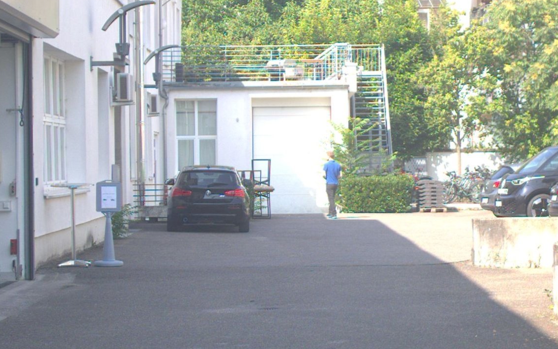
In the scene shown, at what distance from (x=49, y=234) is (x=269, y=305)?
515cm

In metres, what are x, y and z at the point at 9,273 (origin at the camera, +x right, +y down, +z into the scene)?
(-3.55, 1.29, 22.13)

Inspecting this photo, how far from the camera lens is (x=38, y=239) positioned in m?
22.2

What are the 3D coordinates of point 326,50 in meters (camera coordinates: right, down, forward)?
(1.81, -4.69, 64.22)

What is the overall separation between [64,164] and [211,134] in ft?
84.7

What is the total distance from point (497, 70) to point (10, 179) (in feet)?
126

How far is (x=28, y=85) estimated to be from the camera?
72.6 ft

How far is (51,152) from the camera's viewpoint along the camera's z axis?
22810mm

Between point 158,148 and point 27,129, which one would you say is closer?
point 27,129

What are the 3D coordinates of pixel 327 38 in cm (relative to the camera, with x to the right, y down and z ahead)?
(187, -517, 6432)

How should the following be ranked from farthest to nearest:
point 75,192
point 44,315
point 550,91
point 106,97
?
point 550,91, point 106,97, point 75,192, point 44,315

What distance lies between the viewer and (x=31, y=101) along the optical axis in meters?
22.1

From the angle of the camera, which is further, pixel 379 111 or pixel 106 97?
pixel 379 111

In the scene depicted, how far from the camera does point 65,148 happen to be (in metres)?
26.3

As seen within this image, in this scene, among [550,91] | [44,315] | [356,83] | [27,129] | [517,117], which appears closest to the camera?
[44,315]

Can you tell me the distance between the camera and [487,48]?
57.3m

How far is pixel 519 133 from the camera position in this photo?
59472 mm

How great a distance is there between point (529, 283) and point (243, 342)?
264 inches

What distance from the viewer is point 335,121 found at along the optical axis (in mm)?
52249

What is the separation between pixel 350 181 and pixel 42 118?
2295 centimetres

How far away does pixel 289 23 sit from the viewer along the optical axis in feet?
259

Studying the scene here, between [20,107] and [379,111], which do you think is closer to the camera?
[20,107]

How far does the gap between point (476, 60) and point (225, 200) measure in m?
23.5
